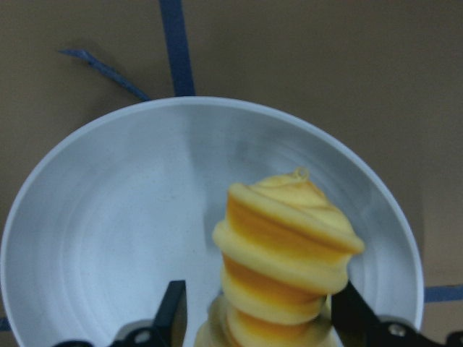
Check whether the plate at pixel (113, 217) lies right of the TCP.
Nope.

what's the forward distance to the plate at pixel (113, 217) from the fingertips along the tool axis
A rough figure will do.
About 2 centimeters.

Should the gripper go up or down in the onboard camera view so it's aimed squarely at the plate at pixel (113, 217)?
Up.

